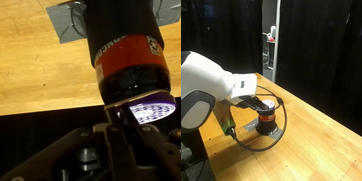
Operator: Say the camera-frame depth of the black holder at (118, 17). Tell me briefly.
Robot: Roughly 208 millimeters.
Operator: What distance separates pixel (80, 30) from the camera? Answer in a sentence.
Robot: I'd say 283 millimeters.
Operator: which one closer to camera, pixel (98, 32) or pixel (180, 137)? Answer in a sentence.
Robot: Pixel (180, 137) is closer.
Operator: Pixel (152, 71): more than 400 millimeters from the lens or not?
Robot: No.
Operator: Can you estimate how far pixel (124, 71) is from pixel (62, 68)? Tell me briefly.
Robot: About 204 millimeters.
